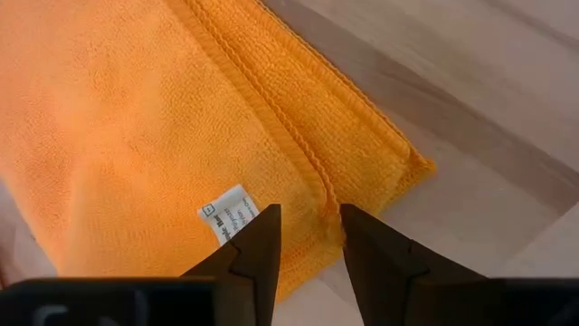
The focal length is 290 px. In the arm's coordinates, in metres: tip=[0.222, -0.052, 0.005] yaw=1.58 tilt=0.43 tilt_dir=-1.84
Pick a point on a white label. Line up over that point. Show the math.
White label: at (230, 213)
Going straight down, the gripper lands at: (322, 207)
Gap right in the image: about -0.041 m
Gap up in the image: about -0.008 m
Image right, in the arm's axes = (cos(yaw), sin(yaw)) = (cos(1.58), sin(1.58)) = (-0.009, 1.000)
Image up, in the arm's axes = (-sin(yaw), cos(yaw)) = (-1.000, -0.009)
Move = gap right * image right + gap up * image up = -0.041 * (-0.009, 1.000) + (-0.008) * (-1.000, -0.009) = (0.008, -0.041) m
Goal = tip + move = (0.222, -0.052) + (0.008, -0.041) = (0.230, -0.093) m
Length of the move = sqrt(0.008^2 + (-0.041)^2) = 0.042 m
Already lined up (within 0.02 m)? 0.042 >= 0.02, so no
